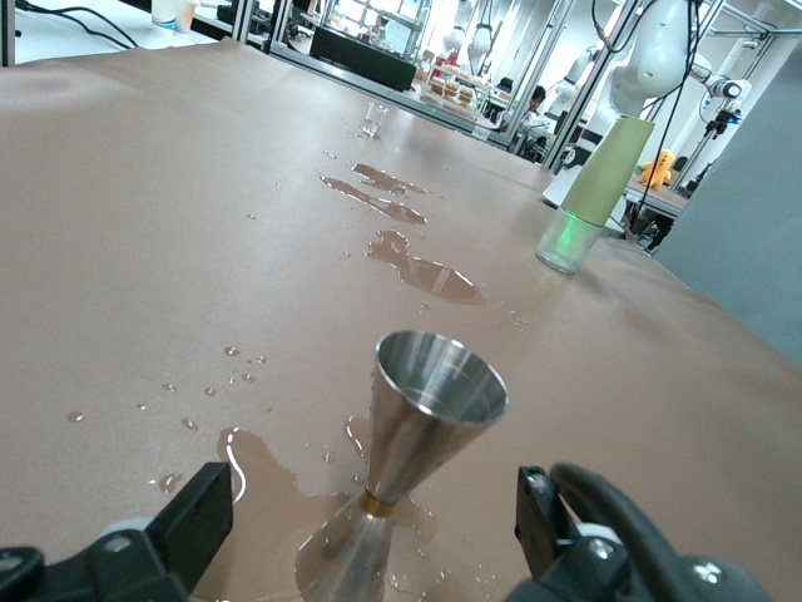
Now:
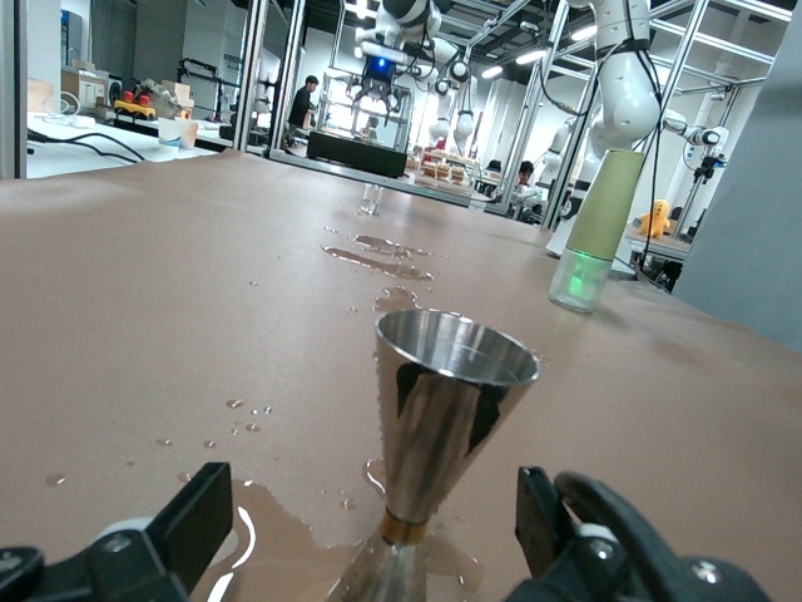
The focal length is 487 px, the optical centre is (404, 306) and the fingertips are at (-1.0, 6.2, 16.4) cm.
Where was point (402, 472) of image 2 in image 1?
[383, 468]
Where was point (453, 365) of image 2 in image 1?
[438, 384]
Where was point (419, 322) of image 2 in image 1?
[413, 341]
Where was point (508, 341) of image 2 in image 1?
[489, 372]
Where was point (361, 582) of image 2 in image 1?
[338, 540]
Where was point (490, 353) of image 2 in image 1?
[473, 376]
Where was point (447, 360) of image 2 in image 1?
[434, 377]
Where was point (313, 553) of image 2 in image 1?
[296, 500]
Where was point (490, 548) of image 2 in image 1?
[446, 505]
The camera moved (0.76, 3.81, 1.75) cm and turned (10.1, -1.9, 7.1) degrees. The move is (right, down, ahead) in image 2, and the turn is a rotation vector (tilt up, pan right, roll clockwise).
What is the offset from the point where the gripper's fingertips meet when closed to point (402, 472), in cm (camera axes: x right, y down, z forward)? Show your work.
Same point in image 1: (383, 468)
Lens distortion: small
Without the rotation = (383, 468) rotated by (-10.1, 1.9, -7.1) degrees = (426, 571)
Disparity in y = 571 - 472 = 99 px
Pixels from centre = 571 - 306 = 265 px
Depth = (focal length * move down - pixels from centre * move ahead) / disparity = (487 * 3.81 - 265 * 1.75) / 99 = (1855.47 - 463.75) / 99 = 1391.72 / 99 = 14.1 cm
Right of the camera = (x - centre x) * depth / focal length = (402 - 404) * 14.1 / 487 = -0.1 cm
Down from the camera = (y - centre y) * depth / focal length = (472 - 306) * 14.1 / 487 = 4.8 cm
From the fingertips = (right, down, depth) - fingertips = (-0.1, 4.8, 14.1) - (-1.0, 6.2, 16.4) = (0.9, -1.4, -2.3) cm
Would closing now pinch that exact spot? maybe
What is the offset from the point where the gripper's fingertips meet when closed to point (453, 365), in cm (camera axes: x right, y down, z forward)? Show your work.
Same point in image 1: (438, 384)
Lens distortion: small
Without the rotation = (438, 384) rotated by (-10.1, 1.9, -7.1) degrees = (472, 470)
Disparity in y = 470 - 365 = 105 px
Pixels from centre = 470 - 306 = 164 px
Depth = (focal length * move down - pixels from centre * move ahead) / disparity = (487 * 3.81 - 164 * 1.75) / 105 = (1855.47 - 287) / 105 = 1568.47 / 105 = 14.9 cm
Right of the camera = (x - centre x) * depth / focal length = (453 - 404) * 14.9 / 487 = 1.5 cm
Down from the camera = (y - centre y) * depth / focal length = (365 - 306) * 14.9 / 487 = 1.8 cm
From the fingertips = (right, down, depth) - fingertips = (1.5, 1.8, 14.9) - (-1.0, 6.2, 16.4) = (2.5, -4.4, -1.5) cm
Would closing now pinch that exact spot? no
